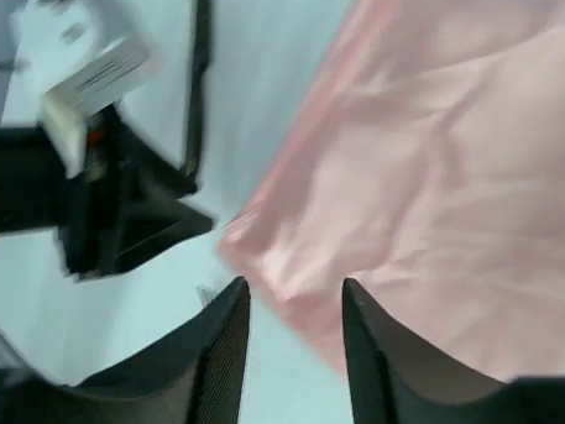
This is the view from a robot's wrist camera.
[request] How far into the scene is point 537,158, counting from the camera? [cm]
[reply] 25.2 centimeters
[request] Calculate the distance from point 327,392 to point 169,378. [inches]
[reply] 10.7 inches
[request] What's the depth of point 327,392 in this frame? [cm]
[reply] 32.2 centimeters
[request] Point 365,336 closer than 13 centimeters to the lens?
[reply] yes
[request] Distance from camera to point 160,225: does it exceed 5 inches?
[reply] yes
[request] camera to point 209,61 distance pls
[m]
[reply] 0.380 meters
